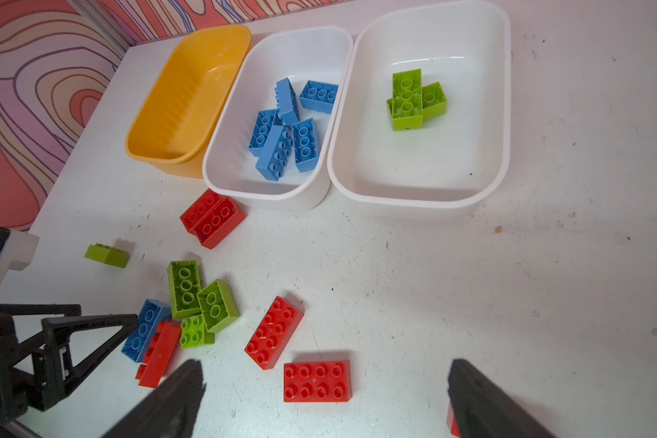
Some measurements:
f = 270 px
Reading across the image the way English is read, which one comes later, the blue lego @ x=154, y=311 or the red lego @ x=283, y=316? the red lego
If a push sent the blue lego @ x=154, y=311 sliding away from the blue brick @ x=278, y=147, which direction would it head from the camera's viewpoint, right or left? left
